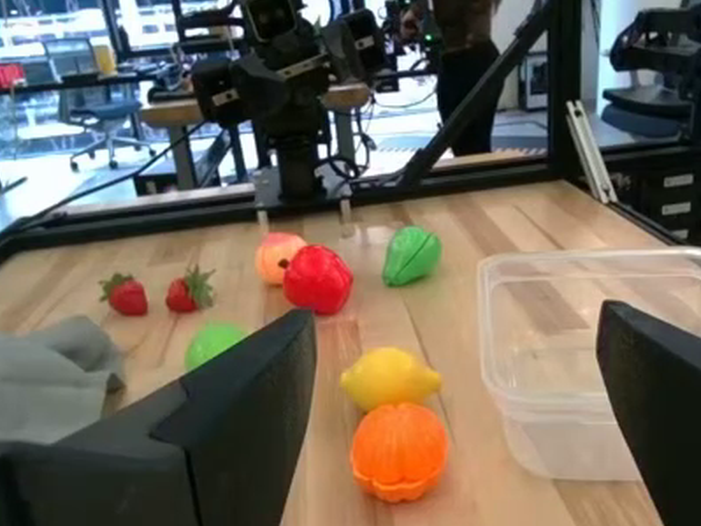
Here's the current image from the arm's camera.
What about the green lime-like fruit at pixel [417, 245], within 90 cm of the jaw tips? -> yep
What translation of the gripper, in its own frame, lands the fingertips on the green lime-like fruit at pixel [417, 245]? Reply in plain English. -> Move the gripper 0.3 cm to the right, 13.7 cm down and 39.6 cm forward.
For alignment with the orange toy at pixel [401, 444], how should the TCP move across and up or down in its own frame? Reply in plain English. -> The alignment correction needed for the orange toy at pixel [401, 444] in the tool frame is 1.1 cm to the left and 14.8 cm down.
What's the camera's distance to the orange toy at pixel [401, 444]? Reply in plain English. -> Close to 29.4 cm.
